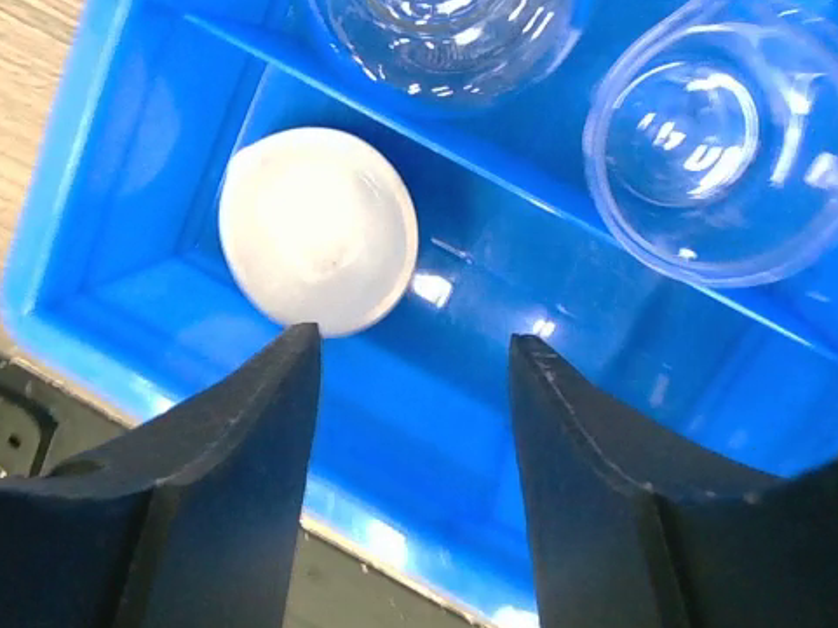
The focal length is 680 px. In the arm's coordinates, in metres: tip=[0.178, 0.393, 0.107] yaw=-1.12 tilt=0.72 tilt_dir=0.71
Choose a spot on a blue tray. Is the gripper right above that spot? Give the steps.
Blue tray: at (830, 360)
Going straight down, the gripper lands at: (470, 276)
Error right in the picture ≈ 0.094 m
Error up in the picture ≈ -0.005 m
Picture right, in the arm's axes = (cos(yaw), sin(yaw)) = (cos(-1.12), sin(-1.12)) = (0.436, -0.900)
Picture up, in the arm's axes = (-sin(yaw), cos(yaw)) = (0.900, 0.436)
Move = error right × picture right + error up × picture up = 0.094 × (0.436, -0.900) + (-0.005) × (0.900, 0.436) = (0.036, -0.087) m
Target = tip + move = (0.178, 0.393) + (0.036, -0.087) = (0.214, 0.306) m
Distance to move = √(0.036² + (-0.087)²) = 0.094 m
Lined up (within 0.02 m)? 0.094 ≥ 0.02, so no
